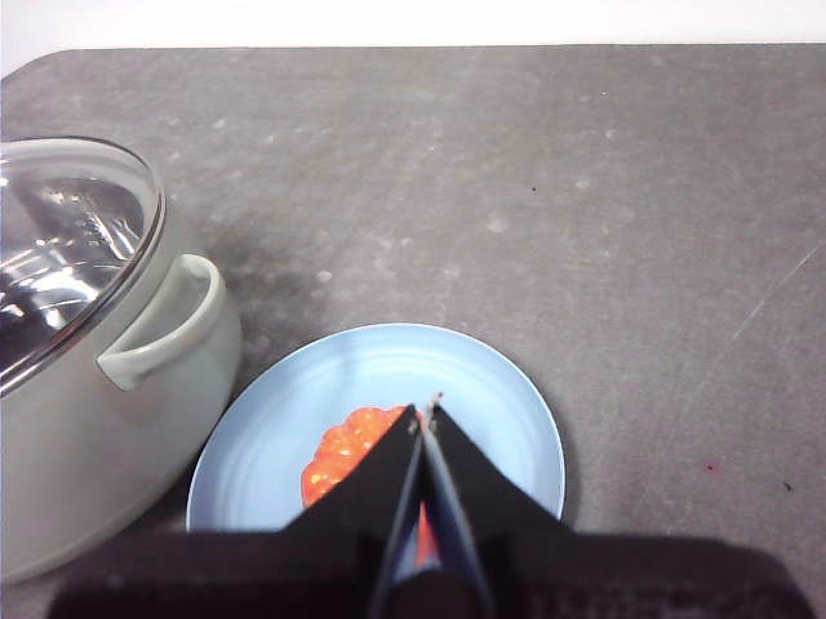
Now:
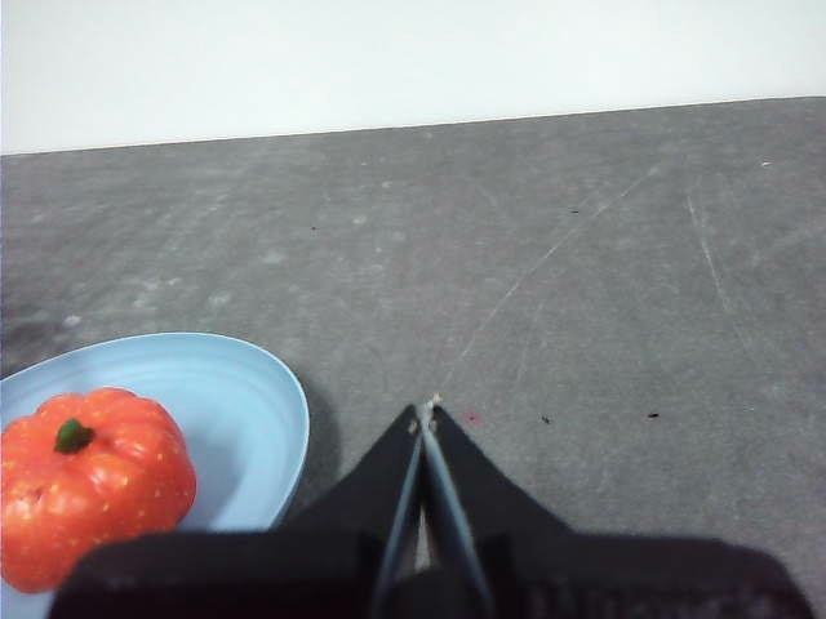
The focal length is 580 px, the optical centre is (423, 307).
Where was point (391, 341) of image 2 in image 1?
[624, 355]
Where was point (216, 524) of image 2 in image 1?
hidden
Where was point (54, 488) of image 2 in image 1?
hidden
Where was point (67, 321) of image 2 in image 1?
[320, 276]
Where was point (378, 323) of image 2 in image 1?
[610, 329]
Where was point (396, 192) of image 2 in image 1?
[622, 148]
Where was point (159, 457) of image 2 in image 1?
hidden
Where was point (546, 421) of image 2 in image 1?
[788, 487]
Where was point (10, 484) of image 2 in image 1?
hidden
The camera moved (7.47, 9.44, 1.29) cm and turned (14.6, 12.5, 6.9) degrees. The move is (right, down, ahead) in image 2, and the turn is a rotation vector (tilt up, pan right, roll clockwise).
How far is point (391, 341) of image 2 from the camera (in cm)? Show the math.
Same point in image 1: (624, 355)
Lens distortion: small
With the camera's turn undone = (624, 355) rotated by (-14.6, -12.5, -6.9) degrees = (509, 486)
Parallax in y = 486 − 341 = 145 px
Pixels from centre = 486 − 307 = 179 px
Depth = (focal length × move down − pixels from centre × move ahead) / parallax = (580 × 9.44 − 179 × 1.29) / 145 = (5475.2 − 230.91) / 145 = 5244.29 / 145 = 36.2 cm
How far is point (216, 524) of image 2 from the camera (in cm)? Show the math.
Same point in image 1: hidden, so can't triangulate
Estimated depth ≈ 25.6 cm
